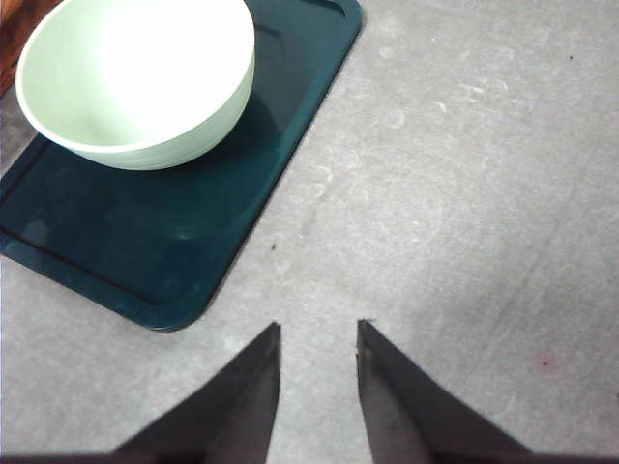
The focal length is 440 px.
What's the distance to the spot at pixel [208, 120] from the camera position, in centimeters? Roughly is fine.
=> About 22 centimeters.
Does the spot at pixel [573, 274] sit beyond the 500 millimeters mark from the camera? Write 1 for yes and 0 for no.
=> 0
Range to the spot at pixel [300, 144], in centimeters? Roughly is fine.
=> I'd say 29 centimeters.
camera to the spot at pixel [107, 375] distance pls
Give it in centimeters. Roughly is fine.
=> Roughly 24 centimeters from the viewpoint.
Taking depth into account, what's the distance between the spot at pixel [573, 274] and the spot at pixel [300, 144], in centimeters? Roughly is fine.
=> ~18 centimeters
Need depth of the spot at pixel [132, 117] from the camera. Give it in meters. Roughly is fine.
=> The depth is 0.28 meters.
